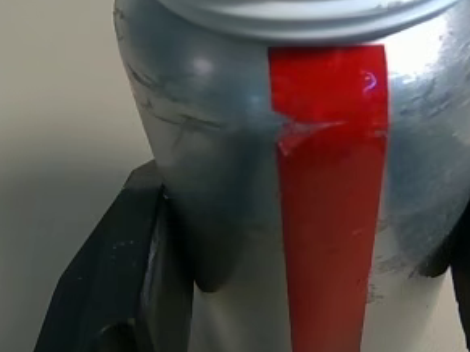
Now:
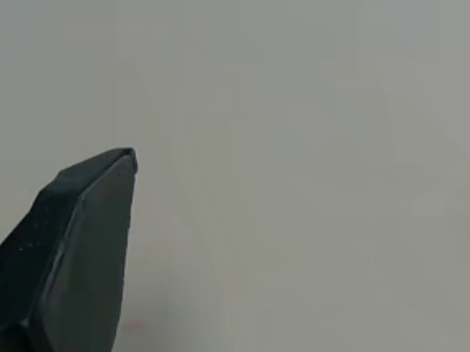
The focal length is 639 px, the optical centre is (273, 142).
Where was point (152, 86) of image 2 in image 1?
out of view
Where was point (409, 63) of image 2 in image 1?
out of view
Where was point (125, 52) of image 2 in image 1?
out of view
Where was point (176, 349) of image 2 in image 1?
out of view
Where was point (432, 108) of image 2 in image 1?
out of view
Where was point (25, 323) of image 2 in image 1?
on the gripper
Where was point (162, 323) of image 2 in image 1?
out of view
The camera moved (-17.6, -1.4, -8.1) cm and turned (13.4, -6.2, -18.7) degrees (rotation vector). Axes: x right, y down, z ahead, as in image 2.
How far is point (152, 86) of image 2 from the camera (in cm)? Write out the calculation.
In image 1: out of view, so can't triangulate
Estimated depth ~ 31.2 cm
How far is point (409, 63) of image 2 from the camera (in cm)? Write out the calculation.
In image 1: out of view, so can't triangulate
Estimated depth ~ 34.7 cm
